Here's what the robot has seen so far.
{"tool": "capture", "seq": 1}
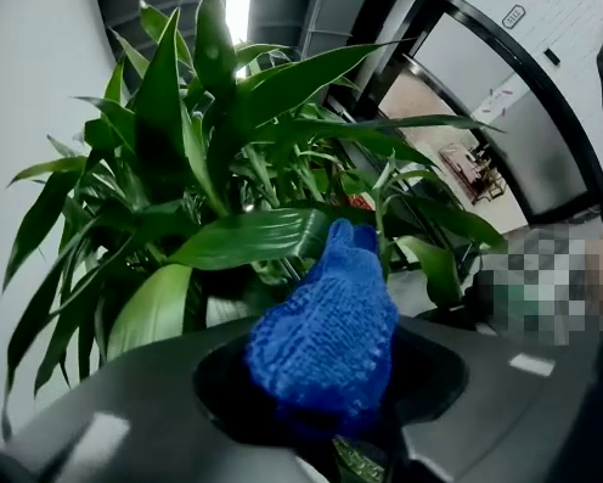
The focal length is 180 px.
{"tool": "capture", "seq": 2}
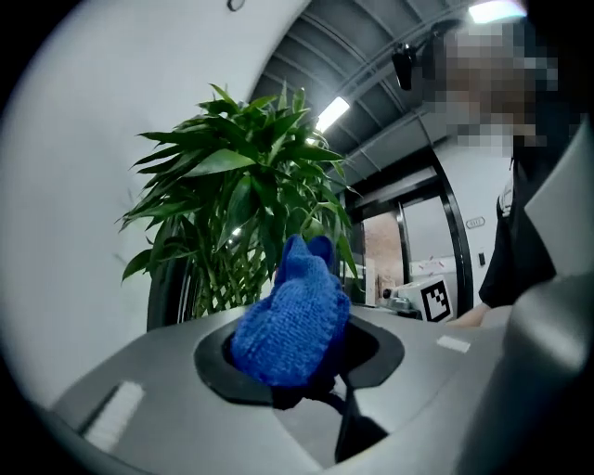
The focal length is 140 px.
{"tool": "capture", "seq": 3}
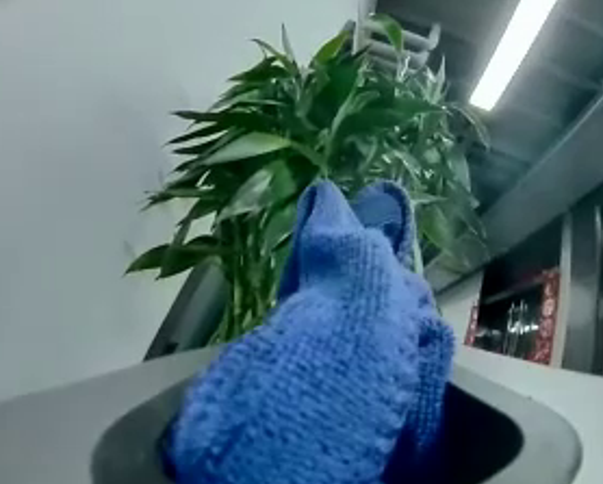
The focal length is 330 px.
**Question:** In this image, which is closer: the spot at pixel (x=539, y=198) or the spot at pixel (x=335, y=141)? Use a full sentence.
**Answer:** Measured from the camera, the closer of the spot at pixel (x=539, y=198) and the spot at pixel (x=335, y=141) is the spot at pixel (x=335, y=141).

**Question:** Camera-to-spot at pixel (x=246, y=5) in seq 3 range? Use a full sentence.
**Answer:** The scene depth at the spot at pixel (x=246, y=5) in seq 3 is 26.7 inches.

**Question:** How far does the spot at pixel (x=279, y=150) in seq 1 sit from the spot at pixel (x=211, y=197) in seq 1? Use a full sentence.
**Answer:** A straight line from the spot at pixel (x=211, y=197) in seq 1 to the spot at pixel (x=279, y=150) in seq 1 would be 3.8 inches long.

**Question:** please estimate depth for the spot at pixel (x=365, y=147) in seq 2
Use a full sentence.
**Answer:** The z-distance from the camera to the spot at pixel (x=365, y=147) in seq 2 is 67.8 inches.

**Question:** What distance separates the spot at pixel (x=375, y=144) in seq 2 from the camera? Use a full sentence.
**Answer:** The scene depth at the spot at pixel (x=375, y=144) in seq 2 is 64.0 inches.

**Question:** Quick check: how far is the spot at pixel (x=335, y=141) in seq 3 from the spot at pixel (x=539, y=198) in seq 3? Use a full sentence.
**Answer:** The distance separating the spot at pixel (x=335, y=141) in seq 3 and the spot at pixel (x=539, y=198) in seq 3 is roughly 117.6 inches.

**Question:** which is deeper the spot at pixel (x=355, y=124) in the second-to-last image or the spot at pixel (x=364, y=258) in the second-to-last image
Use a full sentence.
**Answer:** As for the spot at pixel (x=355, y=124) in the second-to-last image and the spot at pixel (x=364, y=258) in the second-to-last image, the farther away is the spot at pixel (x=364, y=258) in the second-to-last image.

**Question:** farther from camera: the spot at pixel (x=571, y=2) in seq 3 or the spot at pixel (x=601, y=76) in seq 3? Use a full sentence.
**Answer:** Of the spot at pixel (x=571, y=2) in seq 3 and the spot at pixel (x=601, y=76) in seq 3, the camera is farther from the spot at pixel (x=601, y=76) in seq 3.

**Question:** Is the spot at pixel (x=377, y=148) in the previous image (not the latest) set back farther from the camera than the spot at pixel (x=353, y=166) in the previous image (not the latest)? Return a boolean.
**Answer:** False

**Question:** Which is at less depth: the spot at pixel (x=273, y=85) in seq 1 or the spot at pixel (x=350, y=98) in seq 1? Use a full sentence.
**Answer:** Weighing the spot at pixel (x=273, y=85) in seq 1 against the spot at pixel (x=350, y=98) in seq 1 for camera distance, the nearer is the spot at pixel (x=273, y=85) in seq 1.

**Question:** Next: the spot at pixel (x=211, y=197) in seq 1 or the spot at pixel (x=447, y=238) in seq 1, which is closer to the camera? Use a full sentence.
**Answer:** Comparing how far the spot at pixel (x=211, y=197) in seq 1 and the spot at pixel (x=447, y=238) in seq 1 are from the camera, the nearer is the spot at pixel (x=211, y=197) in seq 1.

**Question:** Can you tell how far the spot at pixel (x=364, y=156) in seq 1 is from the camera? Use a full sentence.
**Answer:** Relative to the camera, the spot at pixel (x=364, y=156) in seq 1 sits at a depth of 84.8 inches.

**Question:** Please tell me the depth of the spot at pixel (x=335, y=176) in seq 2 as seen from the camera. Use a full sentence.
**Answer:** The camera sees the spot at pixel (x=335, y=176) in seq 2 at a depth of 95.0 inches.

